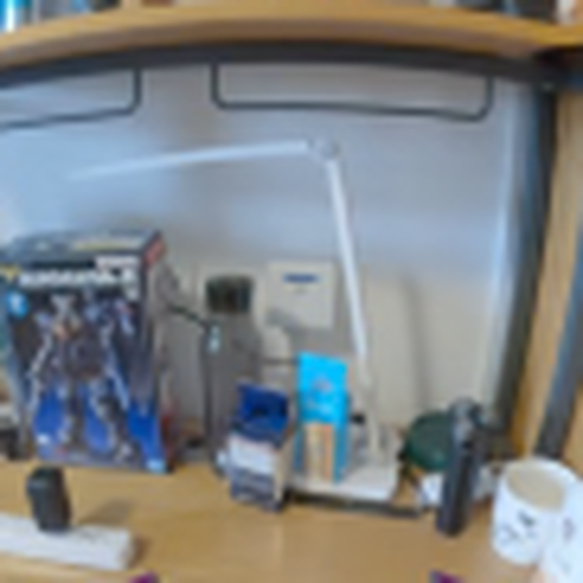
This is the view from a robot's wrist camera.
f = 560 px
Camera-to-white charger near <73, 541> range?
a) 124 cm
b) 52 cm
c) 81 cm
b)
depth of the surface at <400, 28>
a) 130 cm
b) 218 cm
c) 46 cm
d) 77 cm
c)
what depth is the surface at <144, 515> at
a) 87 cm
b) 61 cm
b)
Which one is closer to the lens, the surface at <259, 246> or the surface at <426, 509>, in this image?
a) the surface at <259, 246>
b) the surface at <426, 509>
b)
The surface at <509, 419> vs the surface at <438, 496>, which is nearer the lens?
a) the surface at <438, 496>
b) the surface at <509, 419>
a)
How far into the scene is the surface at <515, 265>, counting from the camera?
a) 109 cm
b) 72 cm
b)
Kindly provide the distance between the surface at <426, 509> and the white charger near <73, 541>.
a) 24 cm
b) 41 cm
b)
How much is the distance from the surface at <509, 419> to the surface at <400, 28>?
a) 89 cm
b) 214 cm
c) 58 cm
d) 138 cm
c)
